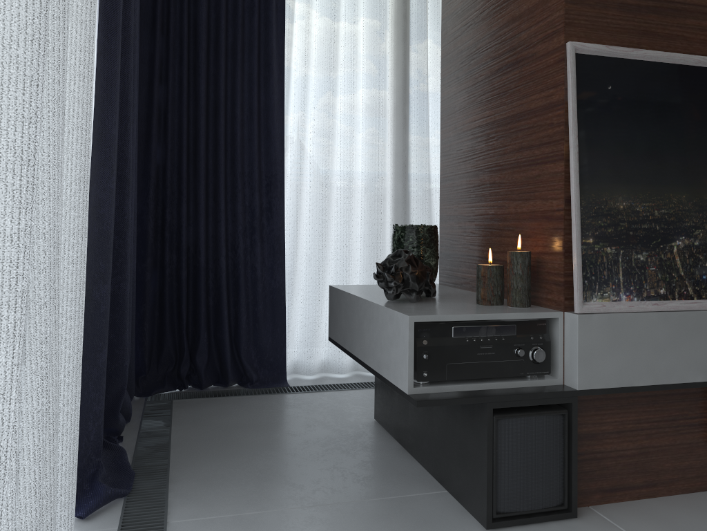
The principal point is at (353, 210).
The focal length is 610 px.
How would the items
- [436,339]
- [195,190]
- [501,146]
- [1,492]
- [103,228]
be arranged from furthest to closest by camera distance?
[195,190], [501,146], [103,228], [436,339], [1,492]

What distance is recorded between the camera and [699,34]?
5.65ft

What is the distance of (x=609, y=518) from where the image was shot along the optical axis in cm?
152

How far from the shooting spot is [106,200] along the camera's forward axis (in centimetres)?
165

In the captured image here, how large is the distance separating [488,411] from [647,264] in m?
0.59

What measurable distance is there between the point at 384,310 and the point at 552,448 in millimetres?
532

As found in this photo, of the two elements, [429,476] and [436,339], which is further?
[429,476]

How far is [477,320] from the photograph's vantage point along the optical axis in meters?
1.58

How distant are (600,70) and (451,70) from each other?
2.41ft

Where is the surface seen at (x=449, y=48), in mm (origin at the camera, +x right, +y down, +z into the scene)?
(360, -610, 2295)

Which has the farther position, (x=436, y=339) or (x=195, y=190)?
(x=195, y=190)

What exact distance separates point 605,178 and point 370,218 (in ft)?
5.06

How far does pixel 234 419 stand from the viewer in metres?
2.27

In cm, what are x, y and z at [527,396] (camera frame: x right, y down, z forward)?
(42, 45, 148)

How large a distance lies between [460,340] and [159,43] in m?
1.91

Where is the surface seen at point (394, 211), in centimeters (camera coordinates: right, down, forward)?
(21, 0, 308)

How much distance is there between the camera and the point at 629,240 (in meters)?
1.60

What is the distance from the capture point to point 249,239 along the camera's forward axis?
278 cm

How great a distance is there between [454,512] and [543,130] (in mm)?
1028

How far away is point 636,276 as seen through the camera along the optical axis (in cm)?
160

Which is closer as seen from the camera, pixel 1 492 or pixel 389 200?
pixel 1 492

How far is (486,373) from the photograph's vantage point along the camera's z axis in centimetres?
152

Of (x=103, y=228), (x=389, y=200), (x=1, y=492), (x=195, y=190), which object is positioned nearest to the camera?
(x=1, y=492)
